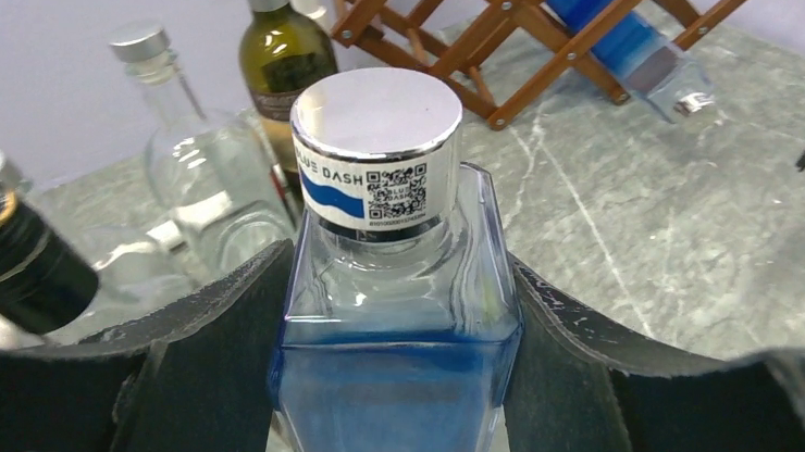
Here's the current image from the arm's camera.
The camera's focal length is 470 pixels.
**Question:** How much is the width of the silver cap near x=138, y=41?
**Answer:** around 32mm

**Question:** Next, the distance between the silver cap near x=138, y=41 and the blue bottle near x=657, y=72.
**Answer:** around 445mm

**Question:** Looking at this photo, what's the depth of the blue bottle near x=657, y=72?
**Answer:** around 460mm

